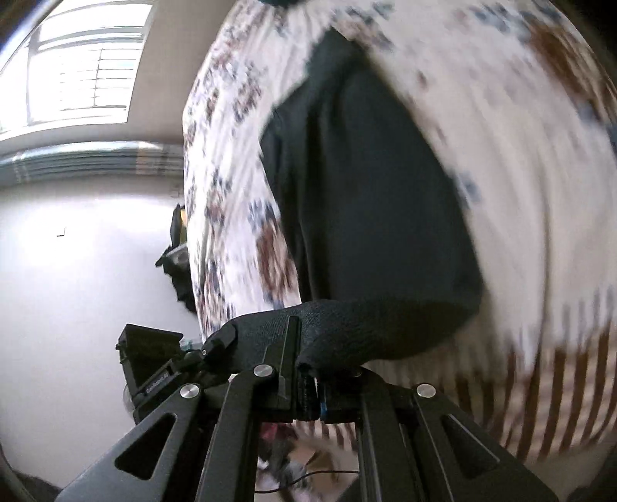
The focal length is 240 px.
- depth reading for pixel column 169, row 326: 183.7 centimetres
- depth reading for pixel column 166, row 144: 183.4 centimetres
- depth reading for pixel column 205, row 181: 81.5 centimetres
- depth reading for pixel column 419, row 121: 22.0 centimetres
